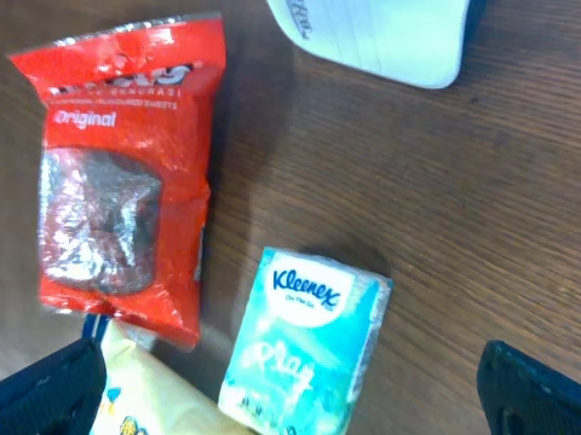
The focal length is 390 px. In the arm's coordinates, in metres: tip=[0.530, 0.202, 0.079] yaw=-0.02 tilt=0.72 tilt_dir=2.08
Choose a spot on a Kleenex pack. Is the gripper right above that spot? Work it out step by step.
Kleenex pack: at (305, 344)
Going straight down, the gripper lands at: (351, 335)
Error right in the picture ≈ -0.018 m
Error up in the picture ≈ -0.004 m
Picture right, in the arm's axes = (cos(yaw), sin(yaw)) = (cos(-0.02), sin(-0.02)) = (1.000, -0.020)
Picture up, in the arm's axes = (-sin(yaw), cos(yaw)) = (0.020, 1.000)
Move = error right × picture right + error up × picture up = -0.018 × (1.000, -0.020) + (-0.004) × (0.020, 1.000) = (-0.018, -0.004) m
Target = tip + move = (0.530, 0.202) + (-0.018, -0.004) = (0.512, 0.198) m
Distance to move = √((-0.018)² + (-0.004)²) = 0.018 m
Lined up (within 0.02 m)? 0.018 < 0.02, so yes
